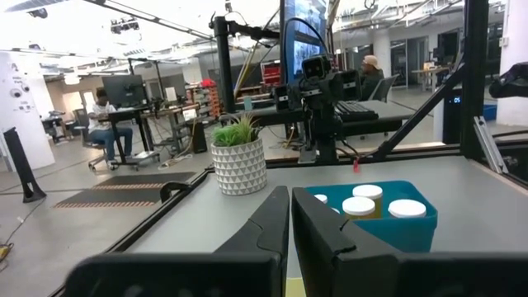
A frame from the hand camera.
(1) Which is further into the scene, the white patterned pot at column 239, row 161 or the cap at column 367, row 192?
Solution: The white patterned pot.
